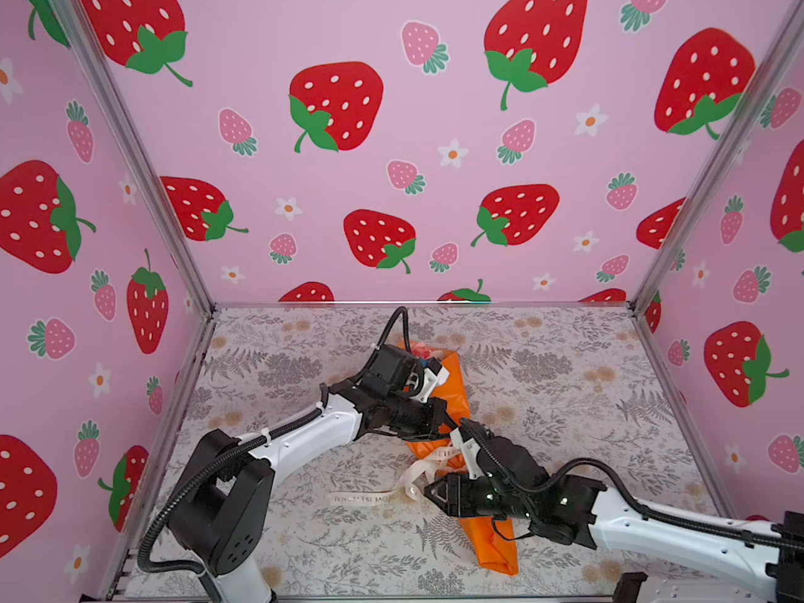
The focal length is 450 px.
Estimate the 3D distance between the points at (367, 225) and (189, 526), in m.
0.80
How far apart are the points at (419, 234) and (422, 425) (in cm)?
54.3
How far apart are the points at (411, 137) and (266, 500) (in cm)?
76.7
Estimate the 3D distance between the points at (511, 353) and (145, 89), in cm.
94.6
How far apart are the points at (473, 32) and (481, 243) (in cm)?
45.2
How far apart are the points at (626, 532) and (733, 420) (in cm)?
57.8
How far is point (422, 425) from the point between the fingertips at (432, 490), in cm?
12.1
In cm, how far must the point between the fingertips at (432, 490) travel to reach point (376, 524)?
16.2
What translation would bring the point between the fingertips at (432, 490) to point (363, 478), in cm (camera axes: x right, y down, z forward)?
-13.1, 2.0, 13.7
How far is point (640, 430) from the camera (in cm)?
99.6
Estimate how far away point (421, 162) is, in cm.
97.4
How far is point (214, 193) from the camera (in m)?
1.02
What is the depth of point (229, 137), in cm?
93.0
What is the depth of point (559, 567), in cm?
82.0
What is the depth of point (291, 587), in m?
0.80
